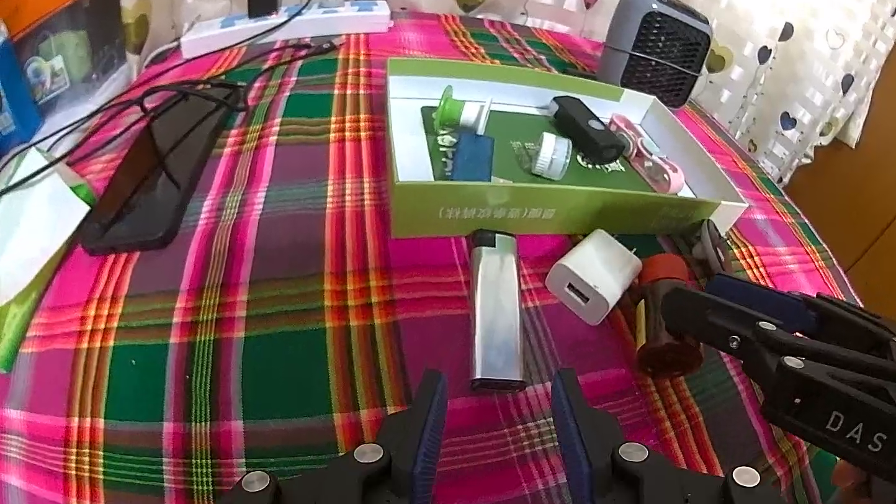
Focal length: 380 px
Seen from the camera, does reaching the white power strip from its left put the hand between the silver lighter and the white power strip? No
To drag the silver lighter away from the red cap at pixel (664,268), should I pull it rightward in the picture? No
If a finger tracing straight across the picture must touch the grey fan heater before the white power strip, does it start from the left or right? Right
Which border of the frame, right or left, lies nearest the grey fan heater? Right
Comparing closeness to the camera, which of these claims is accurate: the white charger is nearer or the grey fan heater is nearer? The white charger is nearer
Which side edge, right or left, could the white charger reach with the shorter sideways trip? Right
